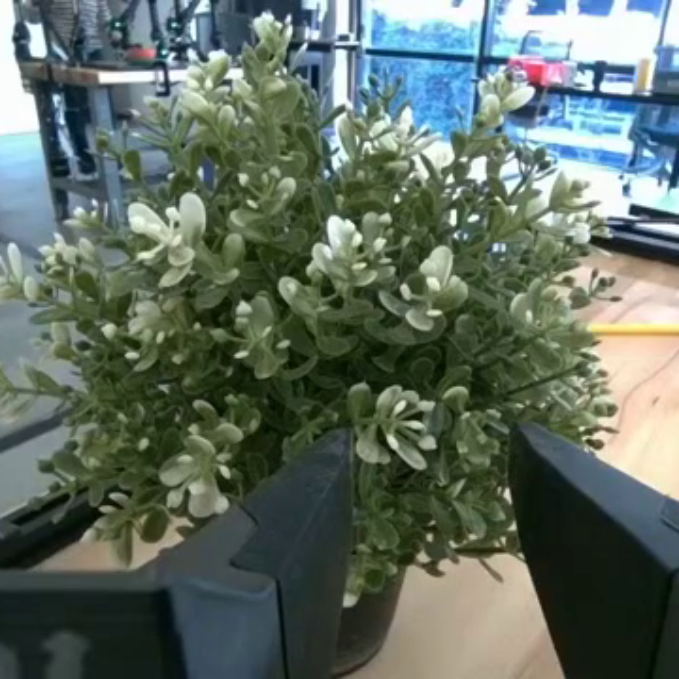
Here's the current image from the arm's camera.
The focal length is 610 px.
how much distance between gripper fingers and the plant
Answer: 5.1 centimeters
How far must the arm move sideways so the gripper is aligned with the pot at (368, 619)?
Answer: Left by 1.2 centimeters
What's the approach-axis offset to the pot from the fingertips?
Answer: 8.9 centimeters
How much should the hand move up or down, in its own frame, to line up with the pot?
Answer: Down by 12.5 centimeters
